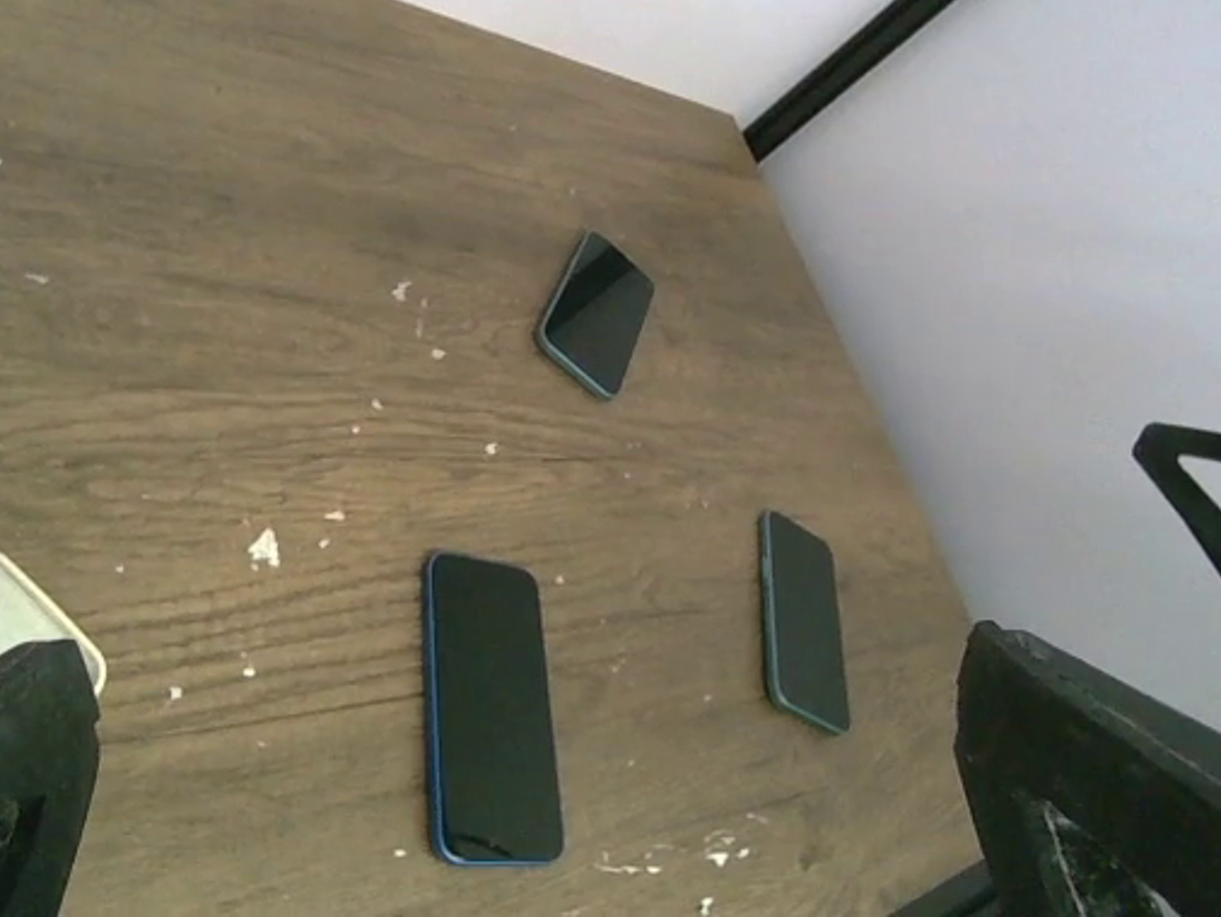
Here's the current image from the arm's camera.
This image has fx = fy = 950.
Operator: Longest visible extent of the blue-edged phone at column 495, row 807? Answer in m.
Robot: Around 0.143 m.
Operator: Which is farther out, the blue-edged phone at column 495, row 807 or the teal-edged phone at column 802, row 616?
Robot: The teal-edged phone.
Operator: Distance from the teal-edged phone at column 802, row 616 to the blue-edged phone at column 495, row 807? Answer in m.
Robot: Around 0.296 m.
